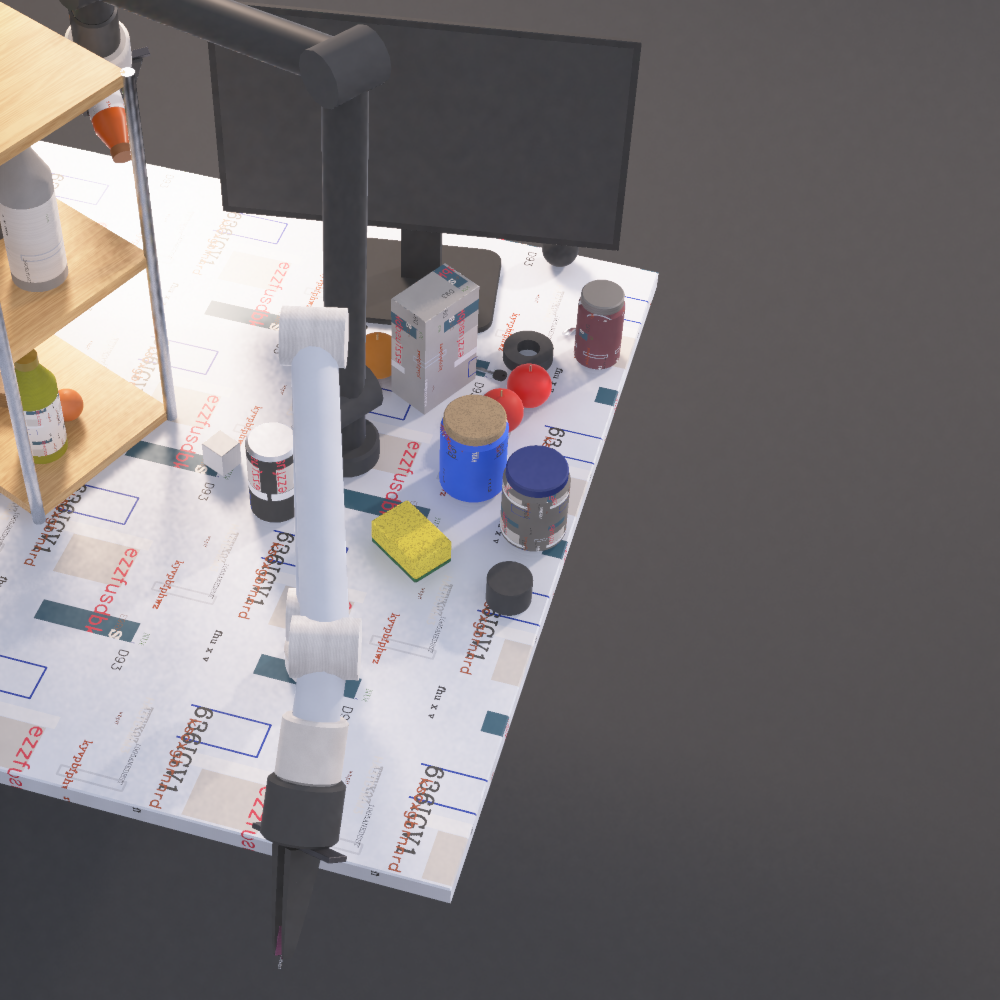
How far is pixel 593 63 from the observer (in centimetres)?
241.6

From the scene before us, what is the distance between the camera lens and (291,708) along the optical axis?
224.7 cm

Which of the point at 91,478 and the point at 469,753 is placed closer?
the point at 469,753

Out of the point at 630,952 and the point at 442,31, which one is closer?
the point at 442,31

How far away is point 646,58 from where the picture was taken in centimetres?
417.2

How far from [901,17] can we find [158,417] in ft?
7.980

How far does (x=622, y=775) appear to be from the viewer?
9.686 feet

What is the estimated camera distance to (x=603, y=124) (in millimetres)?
2484

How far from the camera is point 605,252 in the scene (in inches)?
147.57

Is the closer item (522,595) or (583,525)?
(522,595)

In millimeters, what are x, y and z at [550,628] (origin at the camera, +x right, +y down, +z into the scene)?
(82, 208, 3134)

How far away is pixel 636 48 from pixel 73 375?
33.56 inches

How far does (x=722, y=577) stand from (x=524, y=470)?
3.105 feet

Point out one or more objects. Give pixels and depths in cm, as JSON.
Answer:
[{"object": "monitor", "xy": [443, 143], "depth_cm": 253.4}, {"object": "cylinder", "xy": [509, 588], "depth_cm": 232.9}]

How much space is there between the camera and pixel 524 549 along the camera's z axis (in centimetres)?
241.0

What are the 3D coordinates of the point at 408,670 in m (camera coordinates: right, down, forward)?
(-0.108, 0.202, 2.290)

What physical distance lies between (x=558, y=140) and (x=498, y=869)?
1.062 meters

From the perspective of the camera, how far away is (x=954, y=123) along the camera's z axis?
4.062m
